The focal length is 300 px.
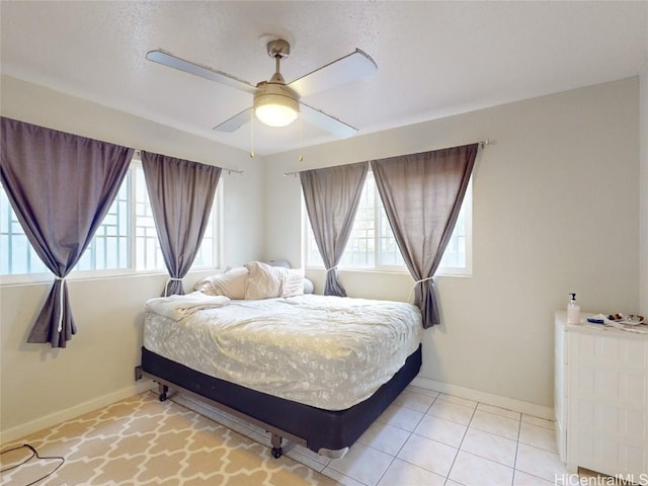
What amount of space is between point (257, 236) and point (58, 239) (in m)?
2.15

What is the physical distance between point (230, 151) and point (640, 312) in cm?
414

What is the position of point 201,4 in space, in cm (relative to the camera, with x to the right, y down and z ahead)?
(-62, -121, 155)

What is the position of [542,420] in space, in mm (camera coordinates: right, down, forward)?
(1743, 1419, 2424)

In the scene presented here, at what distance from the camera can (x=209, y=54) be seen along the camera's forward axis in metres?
1.94

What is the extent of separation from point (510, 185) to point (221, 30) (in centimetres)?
248

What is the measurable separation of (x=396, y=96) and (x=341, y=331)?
193cm

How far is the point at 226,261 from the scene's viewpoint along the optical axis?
376cm

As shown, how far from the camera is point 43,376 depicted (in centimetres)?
236

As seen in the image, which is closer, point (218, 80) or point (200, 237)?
point (218, 80)

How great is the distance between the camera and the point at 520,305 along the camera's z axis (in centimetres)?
257

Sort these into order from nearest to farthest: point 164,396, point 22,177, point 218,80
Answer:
1. point 218,80
2. point 22,177
3. point 164,396

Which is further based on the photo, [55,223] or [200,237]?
[200,237]

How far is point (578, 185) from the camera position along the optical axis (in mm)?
2365

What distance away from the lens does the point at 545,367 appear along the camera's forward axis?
248 centimetres

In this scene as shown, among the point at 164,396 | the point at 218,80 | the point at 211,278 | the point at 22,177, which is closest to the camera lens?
the point at 218,80

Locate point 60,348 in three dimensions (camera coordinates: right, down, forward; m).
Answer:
(-2.12, 0.85, 2.44)

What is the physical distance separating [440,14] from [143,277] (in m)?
3.15

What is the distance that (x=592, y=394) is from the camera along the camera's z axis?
5.98ft

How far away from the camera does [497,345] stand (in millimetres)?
2670

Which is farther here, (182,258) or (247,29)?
(182,258)

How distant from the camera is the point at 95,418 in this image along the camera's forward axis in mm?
2469

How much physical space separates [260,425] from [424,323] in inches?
66.4
